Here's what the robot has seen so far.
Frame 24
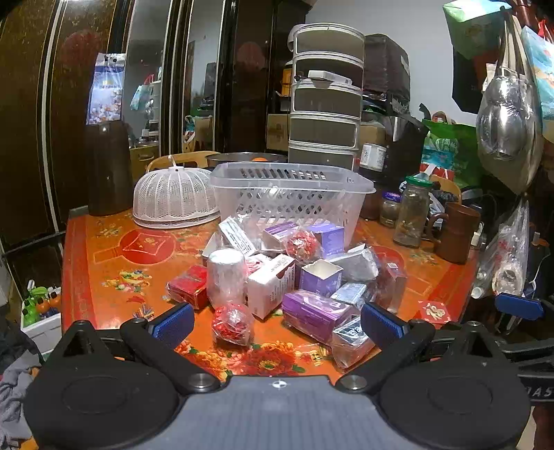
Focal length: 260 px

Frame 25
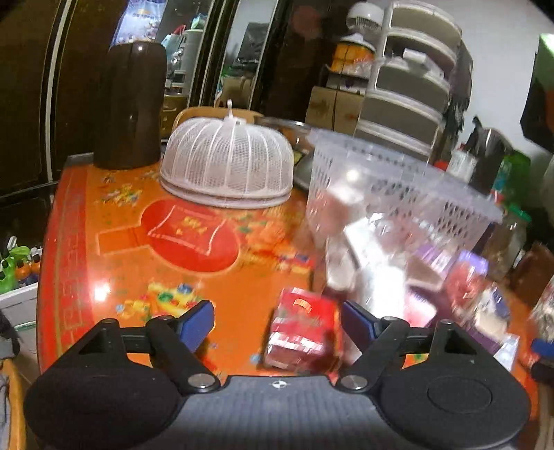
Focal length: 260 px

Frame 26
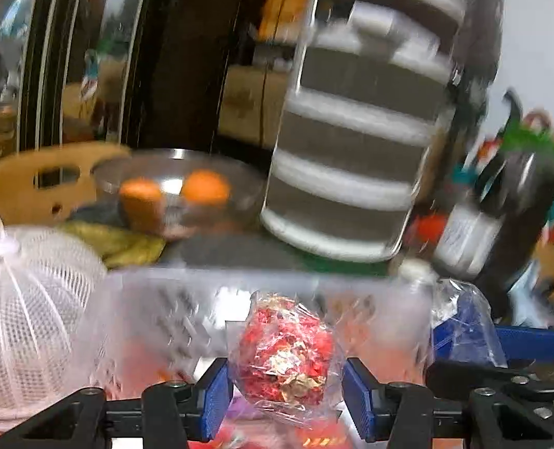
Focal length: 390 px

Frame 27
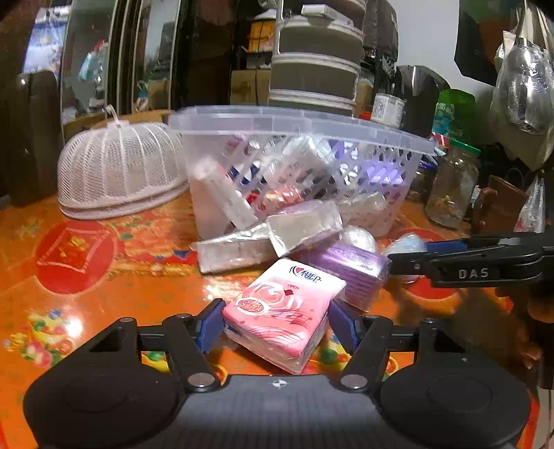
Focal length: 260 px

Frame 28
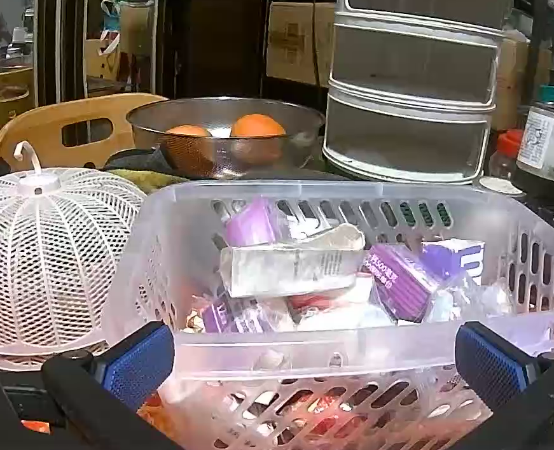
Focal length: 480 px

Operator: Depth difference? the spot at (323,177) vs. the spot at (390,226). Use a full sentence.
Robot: The depth gap between the spot at (390,226) and the farther spot at (323,177) is 16.4 centimeters.
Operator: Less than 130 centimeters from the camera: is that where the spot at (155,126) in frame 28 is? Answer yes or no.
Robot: yes
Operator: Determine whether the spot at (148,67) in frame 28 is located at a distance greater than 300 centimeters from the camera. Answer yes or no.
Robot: no
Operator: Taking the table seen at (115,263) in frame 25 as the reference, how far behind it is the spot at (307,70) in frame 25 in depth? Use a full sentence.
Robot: Seen from the camera, the spot at (307,70) in frame 25 lies further off than the table seen at (115,263) in frame 25 by about 96.4 centimeters.
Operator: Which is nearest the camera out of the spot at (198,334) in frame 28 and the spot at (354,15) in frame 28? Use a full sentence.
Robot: Of the spot at (198,334) in frame 28 and the spot at (354,15) in frame 28, nearest the camera position is the spot at (198,334) in frame 28.
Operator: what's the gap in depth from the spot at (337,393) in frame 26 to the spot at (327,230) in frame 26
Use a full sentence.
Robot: The spot at (327,230) in frame 26 is farther from the camera than the spot at (337,393) in frame 26 by 44.0 centimeters.
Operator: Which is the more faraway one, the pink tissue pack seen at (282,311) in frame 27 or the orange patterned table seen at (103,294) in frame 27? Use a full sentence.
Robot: Out of the pink tissue pack seen at (282,311) in frame 27 and the orange patterned table seen at (103,294) in frame 27, the one further from the camera is the orange patterned table.
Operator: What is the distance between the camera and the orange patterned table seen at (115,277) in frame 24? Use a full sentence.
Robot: Judging by eye, the orange patterned table seen at (115,277) in frame 24 is 34.9 centimeters from the camera.
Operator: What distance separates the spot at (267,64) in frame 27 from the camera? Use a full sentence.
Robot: The spot at (267,64) in frame 27 is at a depth of 107.7 centimeters.
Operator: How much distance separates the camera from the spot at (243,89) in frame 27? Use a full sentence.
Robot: The photo places the spot at (243,89) in frame 27 at a depth of 113.5 centimeters.
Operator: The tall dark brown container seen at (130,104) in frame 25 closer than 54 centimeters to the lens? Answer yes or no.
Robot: yes
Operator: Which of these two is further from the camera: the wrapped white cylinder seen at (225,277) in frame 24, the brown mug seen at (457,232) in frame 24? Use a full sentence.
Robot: Comparing how far the wrapped white cylinder seen at (225,277) in frame 24 and the brown mug seen at (457,232) in frame 24 are from the camera, the farther is the brown mug.
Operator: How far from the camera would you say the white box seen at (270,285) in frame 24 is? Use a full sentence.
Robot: The scene depth at the white box seen at (270,285) in frame 24 is 28.7 centimeters.
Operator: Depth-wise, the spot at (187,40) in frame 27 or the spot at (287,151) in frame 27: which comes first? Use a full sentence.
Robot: Between the spot at (187,40) in frame 27 and the spot at (287,151) in frame 27, the one more in the foreground is the spot at (287,151) in frame 27.
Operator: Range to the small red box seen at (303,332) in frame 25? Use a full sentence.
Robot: The small red box seen at (303,332) in frame 25 appears at a camera distance of 16.6 centimeters.
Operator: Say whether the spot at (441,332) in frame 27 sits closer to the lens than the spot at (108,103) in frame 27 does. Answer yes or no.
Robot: yes
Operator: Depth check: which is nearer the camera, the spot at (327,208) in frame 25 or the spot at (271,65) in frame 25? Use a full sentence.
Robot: Comparing the spot at (327,208) in frame 25 with the spot at (271,65) in frame 25, the nearer to the camera is the spot at (327,208) in frame 25.
